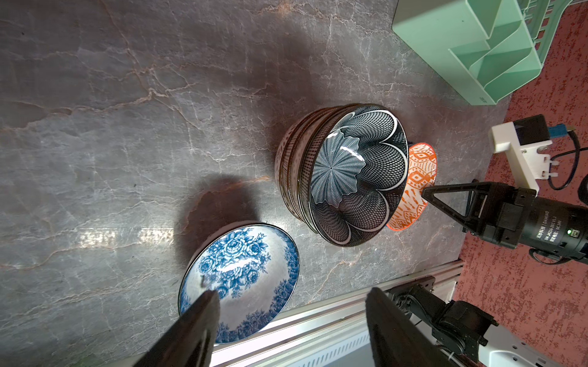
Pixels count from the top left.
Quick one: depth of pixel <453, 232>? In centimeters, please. 58.3 cm
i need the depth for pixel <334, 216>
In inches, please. 8.1 in
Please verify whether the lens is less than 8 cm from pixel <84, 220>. no
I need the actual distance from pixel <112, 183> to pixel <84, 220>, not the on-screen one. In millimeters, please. 35 mm
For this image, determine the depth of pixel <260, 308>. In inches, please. 9.1 in
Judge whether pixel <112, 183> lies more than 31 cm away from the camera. no
